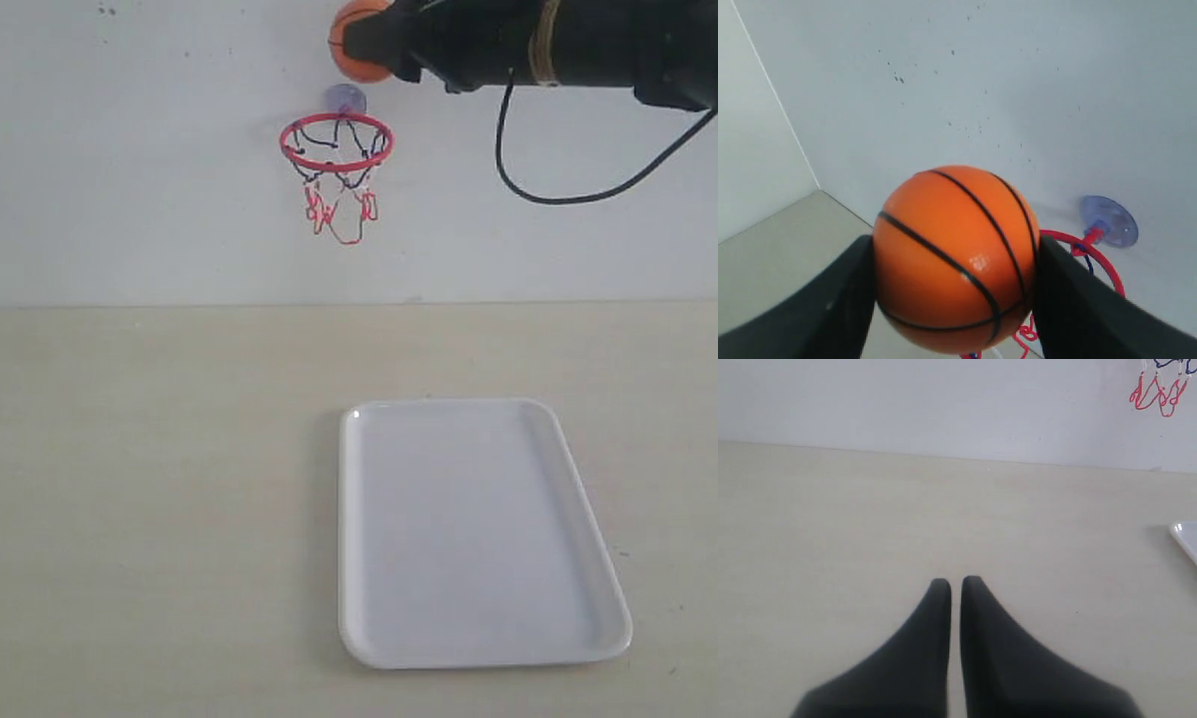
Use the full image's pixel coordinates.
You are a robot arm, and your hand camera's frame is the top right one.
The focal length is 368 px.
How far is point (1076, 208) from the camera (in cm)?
27.4
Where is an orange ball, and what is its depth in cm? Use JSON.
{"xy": [953, 257], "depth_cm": 9.7}
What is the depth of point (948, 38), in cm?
29.3
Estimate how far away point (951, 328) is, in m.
0.069
